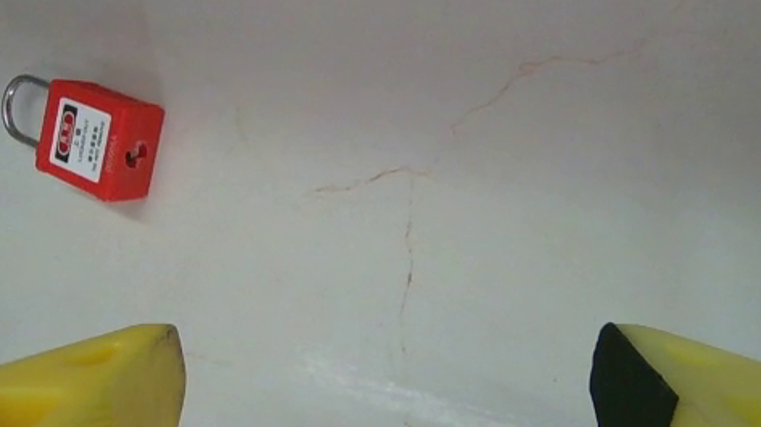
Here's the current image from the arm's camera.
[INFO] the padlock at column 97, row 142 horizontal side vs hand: Left.
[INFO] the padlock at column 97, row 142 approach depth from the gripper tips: 143 millimeters.
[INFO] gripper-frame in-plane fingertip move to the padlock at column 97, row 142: Left: 111 millimeters; down: 40 millimeters.
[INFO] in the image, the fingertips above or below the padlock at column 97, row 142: Below.
